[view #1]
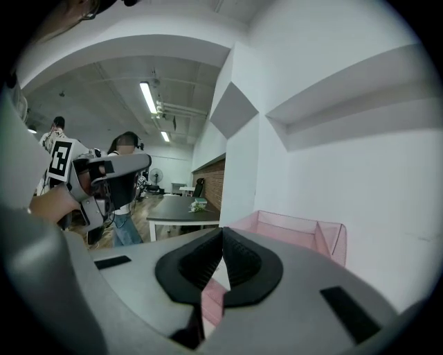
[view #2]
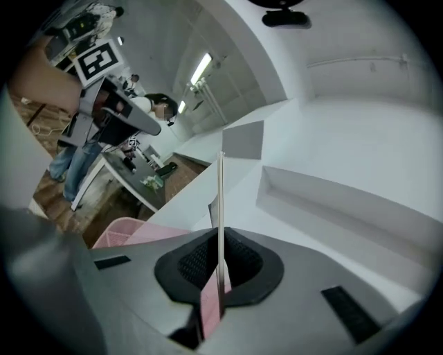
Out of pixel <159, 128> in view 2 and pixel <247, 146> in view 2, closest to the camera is pixel <159, 128> in view 2.
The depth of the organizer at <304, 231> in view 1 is 0.269m.
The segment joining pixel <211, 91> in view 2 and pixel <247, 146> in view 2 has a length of 3.238m.
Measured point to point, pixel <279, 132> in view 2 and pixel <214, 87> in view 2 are 3.109m apart.
